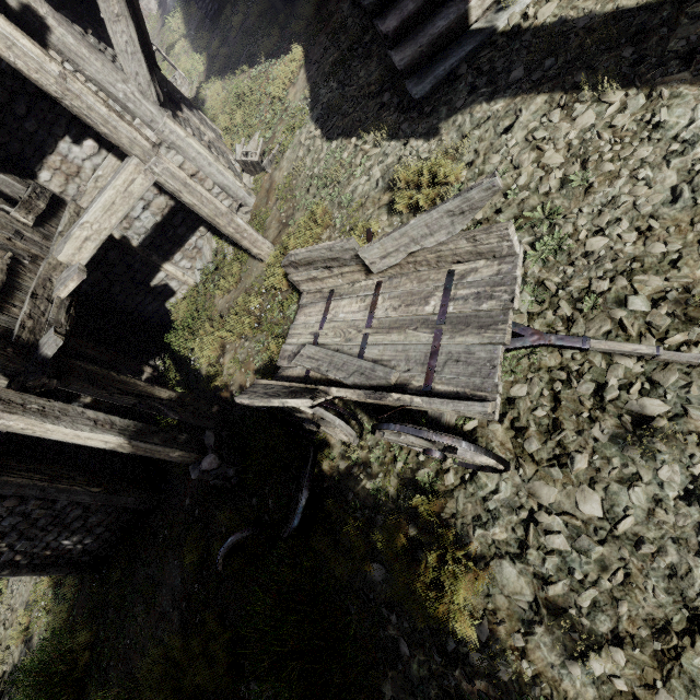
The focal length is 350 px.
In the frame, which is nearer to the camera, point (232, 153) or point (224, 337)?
point (224, 337)

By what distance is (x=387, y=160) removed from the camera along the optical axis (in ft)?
19.3

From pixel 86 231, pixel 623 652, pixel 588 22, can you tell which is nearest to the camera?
pixel 623 652

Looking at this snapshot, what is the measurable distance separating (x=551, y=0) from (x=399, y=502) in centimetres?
683

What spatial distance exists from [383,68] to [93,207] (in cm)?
582

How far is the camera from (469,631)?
3002 millimetres

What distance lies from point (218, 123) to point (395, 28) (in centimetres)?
832

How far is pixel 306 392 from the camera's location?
369 centimetres

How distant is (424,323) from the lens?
3.47m

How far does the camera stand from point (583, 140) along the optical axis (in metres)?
3.89

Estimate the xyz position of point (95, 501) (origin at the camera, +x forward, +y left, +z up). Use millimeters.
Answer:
(6219, 4518, -2692)

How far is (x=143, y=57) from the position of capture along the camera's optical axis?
6.49 meters

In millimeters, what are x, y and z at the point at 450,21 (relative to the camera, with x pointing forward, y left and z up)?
(5363, -1534, 5036)

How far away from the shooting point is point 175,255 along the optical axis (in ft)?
29.0

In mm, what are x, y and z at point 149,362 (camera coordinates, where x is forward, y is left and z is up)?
(9352, 5363, -336)

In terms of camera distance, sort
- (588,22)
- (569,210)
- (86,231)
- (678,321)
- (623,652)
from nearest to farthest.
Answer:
(623,652) → (678,321) → (569,210) → (588,22) → (86,231)

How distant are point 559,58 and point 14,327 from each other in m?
7.85

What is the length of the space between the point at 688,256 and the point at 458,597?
3571 mm

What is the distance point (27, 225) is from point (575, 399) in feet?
27.6

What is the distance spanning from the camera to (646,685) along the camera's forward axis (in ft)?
7.95

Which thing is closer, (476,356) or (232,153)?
(476,356)

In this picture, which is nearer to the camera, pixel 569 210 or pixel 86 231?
pixel 569 210

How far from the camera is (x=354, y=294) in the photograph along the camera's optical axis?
4.32m
